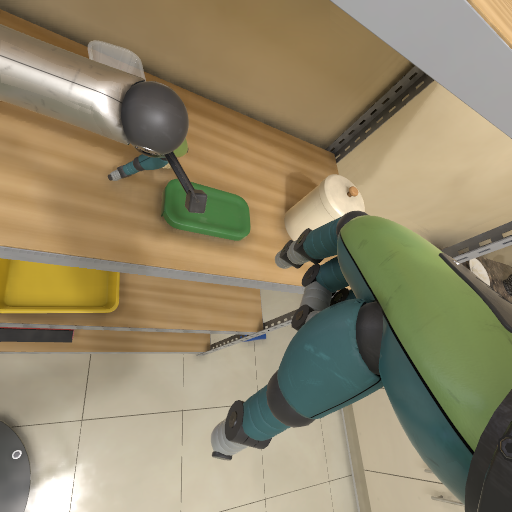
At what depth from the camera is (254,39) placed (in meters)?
0.643

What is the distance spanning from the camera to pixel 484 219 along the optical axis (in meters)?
1.453

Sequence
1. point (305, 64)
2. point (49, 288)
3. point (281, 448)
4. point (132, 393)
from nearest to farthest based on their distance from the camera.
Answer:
1. point (305, 64)
2. point (49, 288)
3. point (132, 393)
4. point (281, 448)

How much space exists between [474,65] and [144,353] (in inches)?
55.64

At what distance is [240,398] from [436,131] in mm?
1395

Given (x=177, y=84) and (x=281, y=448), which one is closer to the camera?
(x=177, y=84)

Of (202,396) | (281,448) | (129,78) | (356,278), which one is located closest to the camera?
(356,278)

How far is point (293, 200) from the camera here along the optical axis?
2.494 ft

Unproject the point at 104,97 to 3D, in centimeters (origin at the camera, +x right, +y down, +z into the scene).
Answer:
(-14.5, -15.2, 30.1)

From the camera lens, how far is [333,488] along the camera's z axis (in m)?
1.644

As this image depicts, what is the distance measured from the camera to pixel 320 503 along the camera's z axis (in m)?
1.576

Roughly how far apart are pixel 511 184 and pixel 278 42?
109.5 cm

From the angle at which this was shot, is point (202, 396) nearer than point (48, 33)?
No

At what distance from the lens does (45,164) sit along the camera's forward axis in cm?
48.3

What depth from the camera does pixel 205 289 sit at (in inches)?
42.02

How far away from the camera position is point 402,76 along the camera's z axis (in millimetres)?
746

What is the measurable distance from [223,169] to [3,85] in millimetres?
426

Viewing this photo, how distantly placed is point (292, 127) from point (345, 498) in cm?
185.2

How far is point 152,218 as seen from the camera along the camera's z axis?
1.783 feet

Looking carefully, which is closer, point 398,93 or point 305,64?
point 305,64

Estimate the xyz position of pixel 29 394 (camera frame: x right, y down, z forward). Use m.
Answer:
(-0.834, 0.510, 1.159)

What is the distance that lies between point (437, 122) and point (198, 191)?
0.816 metres

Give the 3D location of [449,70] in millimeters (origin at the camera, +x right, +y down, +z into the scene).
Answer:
(139, -133, 226)
